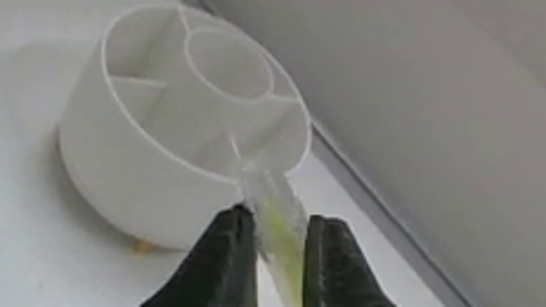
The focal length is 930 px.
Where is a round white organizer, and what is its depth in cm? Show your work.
Position in the image: (180, 102)
Endpoints: (79, 186), (264, 50)
Apparent size = √((264 - 79)² + (186 - 50)²) = 230 px
Physical size ≈ 14.6 cm
Distance from the camera = focal length · physical size / apparent size = 930 · 14.6 / 230 = 59.0 cm
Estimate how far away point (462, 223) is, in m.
0.798
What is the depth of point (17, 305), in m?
0.520
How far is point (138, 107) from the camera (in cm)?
56.8
